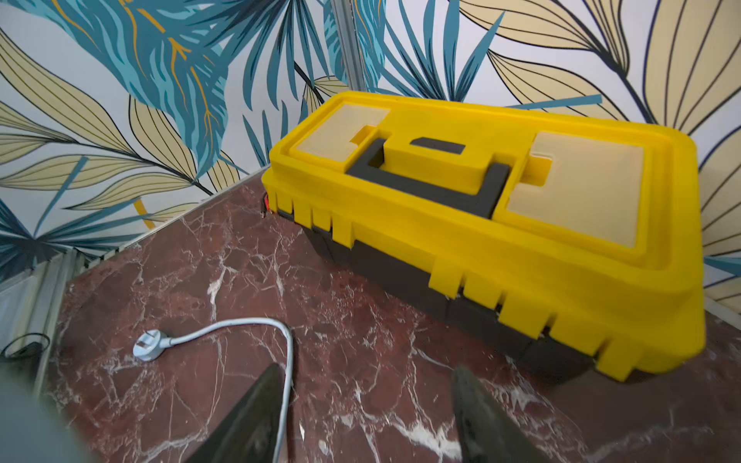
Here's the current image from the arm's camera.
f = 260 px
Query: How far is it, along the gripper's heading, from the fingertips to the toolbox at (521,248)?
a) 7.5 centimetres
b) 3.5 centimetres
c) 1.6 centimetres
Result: a)
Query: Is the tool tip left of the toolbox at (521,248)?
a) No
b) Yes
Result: b)
